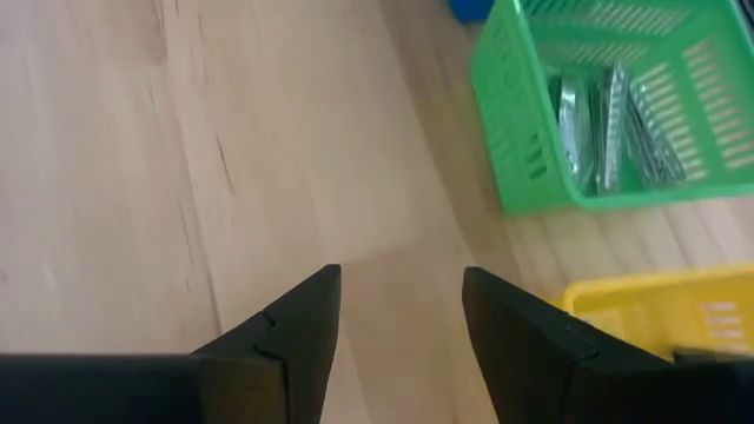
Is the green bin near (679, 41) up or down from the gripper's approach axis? up
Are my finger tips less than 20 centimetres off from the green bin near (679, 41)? no
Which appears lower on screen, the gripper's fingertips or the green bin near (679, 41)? the gripper's fingertips
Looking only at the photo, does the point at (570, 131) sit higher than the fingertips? yes
